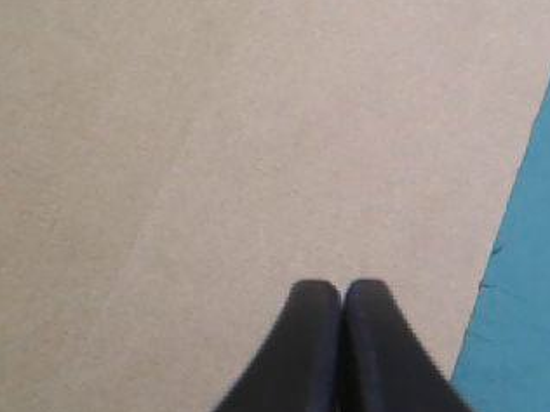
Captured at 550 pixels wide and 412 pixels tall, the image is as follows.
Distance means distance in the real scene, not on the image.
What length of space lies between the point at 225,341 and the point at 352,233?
0.160ft

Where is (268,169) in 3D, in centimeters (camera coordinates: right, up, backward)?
(-0.2, 1.1, -26.6)

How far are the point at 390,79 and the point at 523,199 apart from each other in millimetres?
56

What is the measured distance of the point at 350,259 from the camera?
0.260 meters

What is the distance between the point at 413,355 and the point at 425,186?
0.172 metres

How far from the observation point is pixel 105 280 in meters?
0.259

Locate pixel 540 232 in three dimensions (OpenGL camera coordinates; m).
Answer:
(0.082, -0.008, -0.263)

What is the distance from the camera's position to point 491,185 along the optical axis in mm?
266

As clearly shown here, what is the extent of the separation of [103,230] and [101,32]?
0.065 m

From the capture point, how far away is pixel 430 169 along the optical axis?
0.267 metres

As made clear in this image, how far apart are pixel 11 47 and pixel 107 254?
74mm

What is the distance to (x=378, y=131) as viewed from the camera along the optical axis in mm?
270

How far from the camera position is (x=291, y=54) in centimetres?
27.6

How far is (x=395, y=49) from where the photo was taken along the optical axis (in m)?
0.276

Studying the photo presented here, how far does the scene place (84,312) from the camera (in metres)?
0.256

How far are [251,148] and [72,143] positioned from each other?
0.055m

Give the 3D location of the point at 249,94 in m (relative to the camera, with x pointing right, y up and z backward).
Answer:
(-0.008, 0.035, -0.272)

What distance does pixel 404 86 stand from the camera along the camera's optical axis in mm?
273
